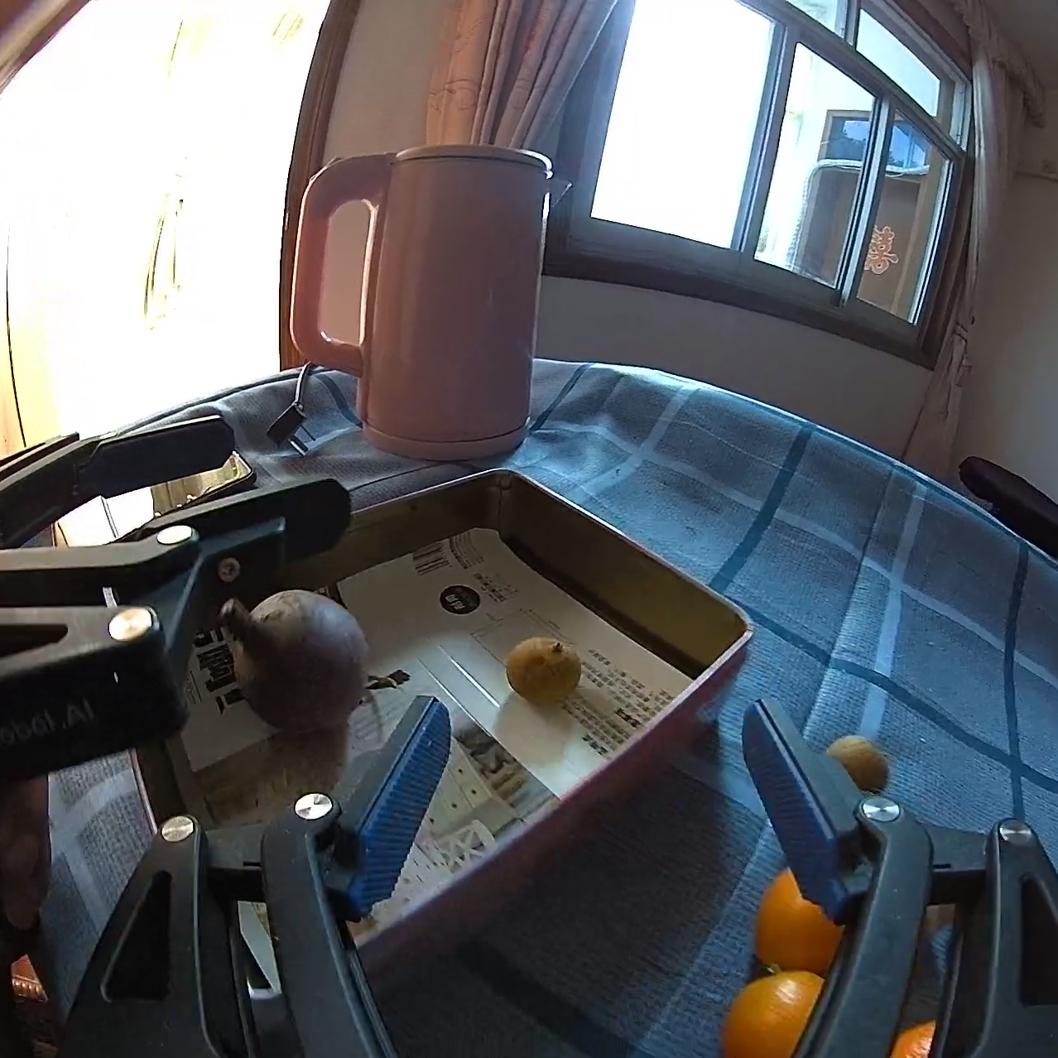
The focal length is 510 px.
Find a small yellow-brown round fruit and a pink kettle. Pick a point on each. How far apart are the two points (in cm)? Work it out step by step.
Small yellow-brown round fruit: pixel (544, 670), depth ≈ 18.4 cm
Pink kettle: pixel (452, 274), depth ≈ 28.7 cm
Difference across the image ≈ 24.5 cm
Depth difference = 28.7 - 18.4 = 10.3 cm
Total distance = √(difference across the image² + depth difference²) = √(24.5² + 10.3²) = 26.6 cm
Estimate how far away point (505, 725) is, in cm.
17.9
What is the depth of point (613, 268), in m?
1.023
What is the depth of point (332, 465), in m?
0.311
